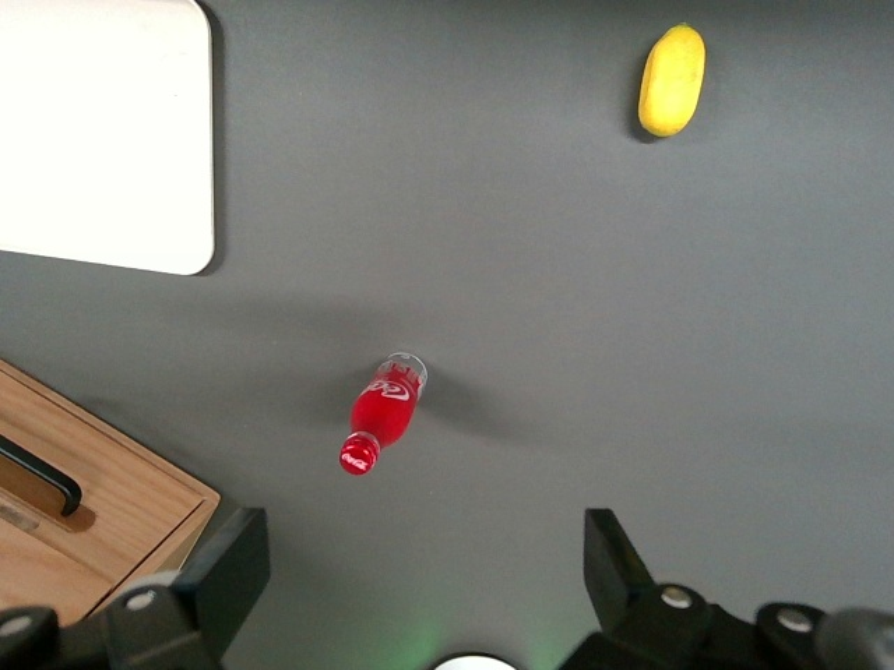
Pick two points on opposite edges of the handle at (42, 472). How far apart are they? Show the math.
True span ~ 9.0 cm
Edge pixels: (11, 441), (77, 507)
Span in pixels = sqrt((77 - 11)**2 + (507 - 441)**2) = 93 px
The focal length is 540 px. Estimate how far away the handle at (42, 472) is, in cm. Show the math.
Depth = focal length * true span / span in pixels = 540 * 9.0 / 93 = 52.3 cm
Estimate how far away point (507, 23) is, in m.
0.484
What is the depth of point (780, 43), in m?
0.469
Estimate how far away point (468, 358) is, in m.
0.580
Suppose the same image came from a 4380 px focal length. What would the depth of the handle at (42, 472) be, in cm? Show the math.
Depth = focal length * true span / span in pixels = 4380 * 9.0 / 93 = 423.9 cm
